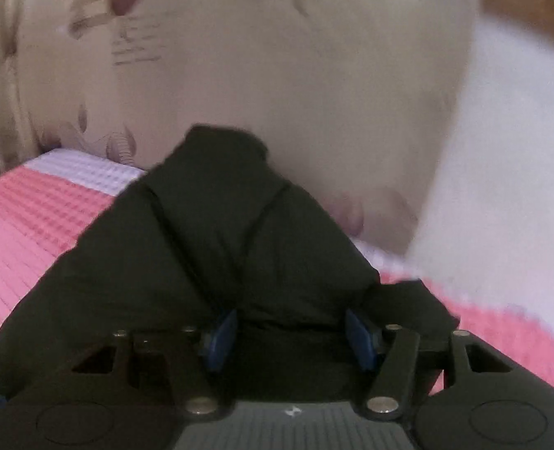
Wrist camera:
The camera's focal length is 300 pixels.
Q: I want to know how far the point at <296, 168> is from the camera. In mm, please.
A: About 396mm from the camera.
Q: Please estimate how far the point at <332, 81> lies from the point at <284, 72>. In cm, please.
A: My estimate is 5.8cm.
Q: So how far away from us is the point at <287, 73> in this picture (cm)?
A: Around 32.5cm.
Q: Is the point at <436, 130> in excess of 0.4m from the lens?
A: no
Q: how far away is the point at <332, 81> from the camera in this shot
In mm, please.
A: The camera is 309mm from the point at <332, 81>.
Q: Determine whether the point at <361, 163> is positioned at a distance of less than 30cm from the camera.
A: no
